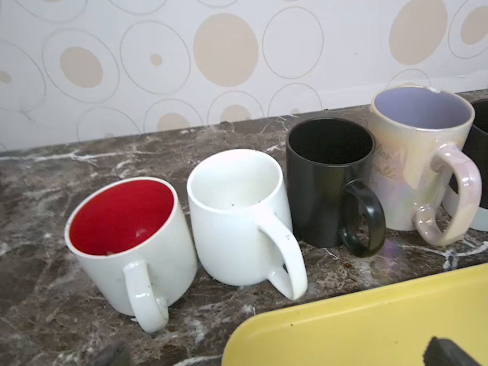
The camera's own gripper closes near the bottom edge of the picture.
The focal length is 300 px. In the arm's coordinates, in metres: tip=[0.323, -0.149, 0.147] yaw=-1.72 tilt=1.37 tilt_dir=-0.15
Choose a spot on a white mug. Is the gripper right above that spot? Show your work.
White mug: at (241, 220)
Spot straight below the gripper: below the picture
Error right in the picture: about -0.028 m
Error up in the picture: about 0.122 m
Picture right, in the arm's axes = (cos(yaw), sin(yaw)) = (cos(-1.72), sin(-1.72)) = (-0.149, -0.989)
Picture up, in the arm's axes = (-sin(yaw), cos(yaw)) = (0.989, -0.149)
Move = error right * picture right + error up * picture up = -0.028 * (-0.149, -0.989) + 0.122 * (0.989, -0.149) = (0.125, 0.010) m
Target = tip + move = (0.323, -0.149) + (0.125, 0.010) = (0.448, -0.139) m
Distance to move = sqrt(0.125^2 + 0.010^2) = 0.125 m
Lined up (within 0.02 m)? 0.125 >= 0.02, so no
